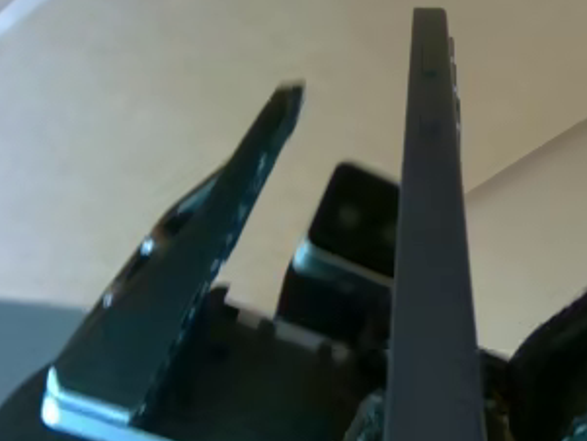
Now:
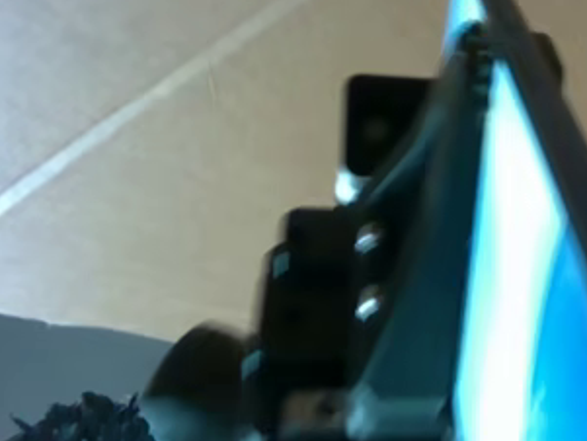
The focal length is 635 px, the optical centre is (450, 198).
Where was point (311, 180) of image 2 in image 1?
[209, 122]
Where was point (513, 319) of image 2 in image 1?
moved
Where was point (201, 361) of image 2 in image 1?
moved
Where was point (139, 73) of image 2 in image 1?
out of view
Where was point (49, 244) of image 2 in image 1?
out of view
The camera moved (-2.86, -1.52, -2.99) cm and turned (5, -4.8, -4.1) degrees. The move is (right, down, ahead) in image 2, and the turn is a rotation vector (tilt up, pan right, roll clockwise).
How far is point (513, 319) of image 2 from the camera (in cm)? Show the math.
Same point in image 1: it moved, so can't triangulate
Depth ≈ 10.0 cm
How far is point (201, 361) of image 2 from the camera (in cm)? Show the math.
Same point in image 1: it moved, so can't triangulate
Depth ≈ 22.6 cm
